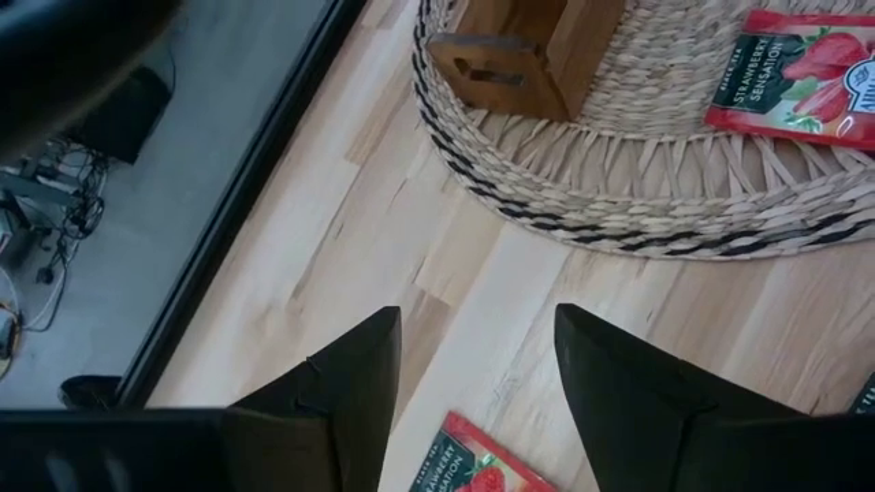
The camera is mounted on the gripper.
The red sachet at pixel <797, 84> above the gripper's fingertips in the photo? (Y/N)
Y

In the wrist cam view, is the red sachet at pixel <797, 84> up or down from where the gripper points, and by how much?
up: 5.8 centimetres

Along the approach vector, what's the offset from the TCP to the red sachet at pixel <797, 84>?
12.6 centimetres

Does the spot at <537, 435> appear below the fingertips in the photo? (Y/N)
Y

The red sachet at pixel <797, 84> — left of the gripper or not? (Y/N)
N

